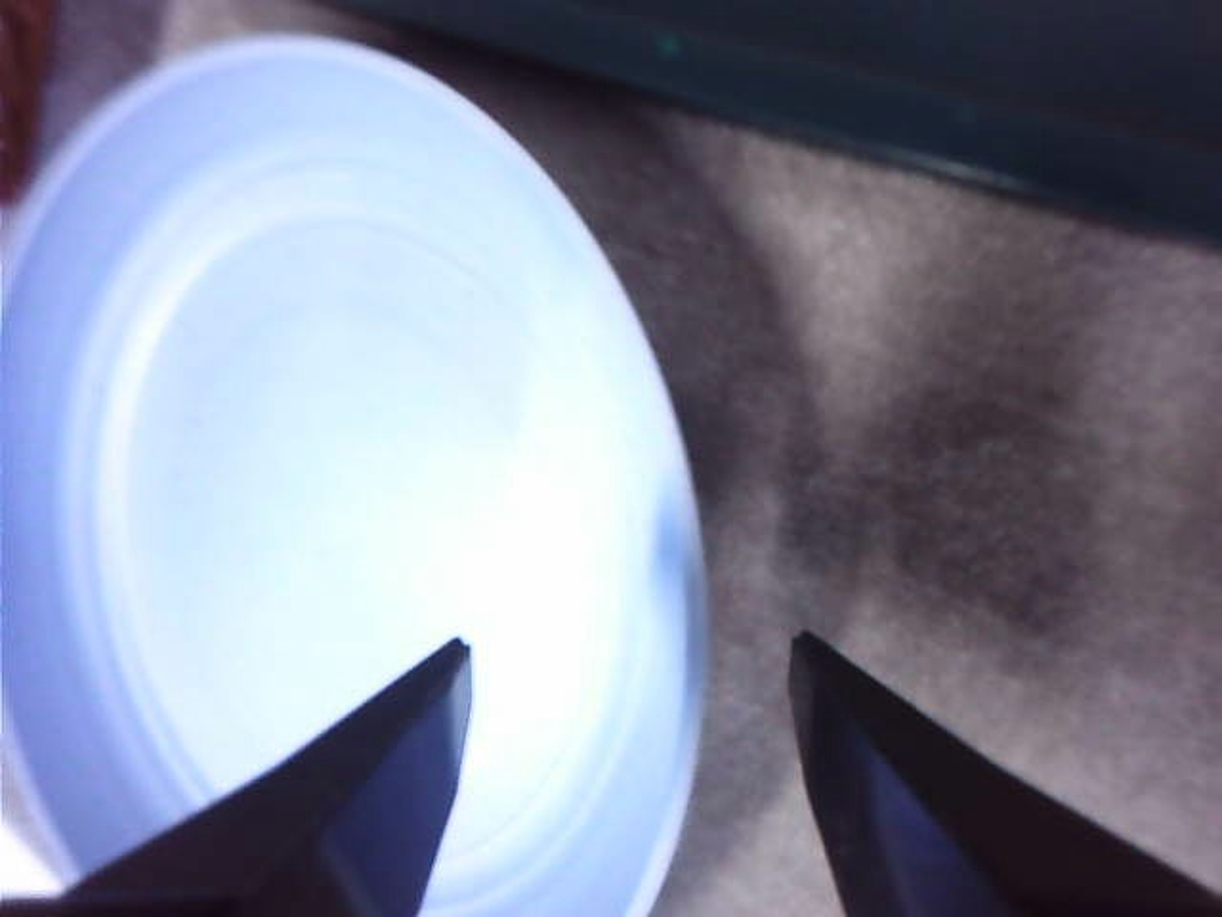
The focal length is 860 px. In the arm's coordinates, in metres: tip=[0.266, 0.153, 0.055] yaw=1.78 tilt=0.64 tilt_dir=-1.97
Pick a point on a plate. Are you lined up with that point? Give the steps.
Plate: at (340, 419)
Where the gripper would land if lowered vertically: (694, 636)
Error right in the image ~ -0.086 m
Error up in the image ~ 0.036 m
Image right, in the arm's axes = (cos(yaw), sin(yaw)) = (cos(1.78), sin(1.78)) = (-0.208, 0.978)
Image up, in the arm's axes = (-sin(yaw), cos(yaw)) = (-0.978, -0.208)
Move = error right * image right + error up * image up = -0.086 * (-0.208, 0.978) + 0.036 * (-0.978, -0.208) = (-0.017, -0.092) m
Goal = tip + move = (0.266, 0.153) + (-0.017, -0.092) = (0.249, 0.061) m
Length of the move = sqrt((-0.017)**2 + (-0.092)**2) = 0.094 m
Lined up (within 0.02 m)? 0.094 >= 0.02, so no
